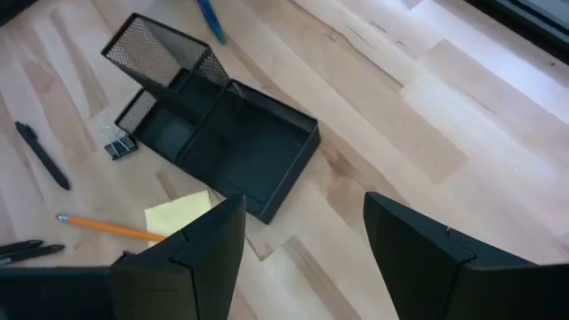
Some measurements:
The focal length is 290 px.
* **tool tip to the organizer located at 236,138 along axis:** 8.6 inches
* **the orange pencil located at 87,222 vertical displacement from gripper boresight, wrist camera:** Down 5.0 inches
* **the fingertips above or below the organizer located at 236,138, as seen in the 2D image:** Below
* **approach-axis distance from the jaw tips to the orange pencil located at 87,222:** 7.2 inches
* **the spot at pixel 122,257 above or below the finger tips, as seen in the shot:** Below
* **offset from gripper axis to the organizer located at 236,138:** Left 2.5 inches / down 1.5 inches
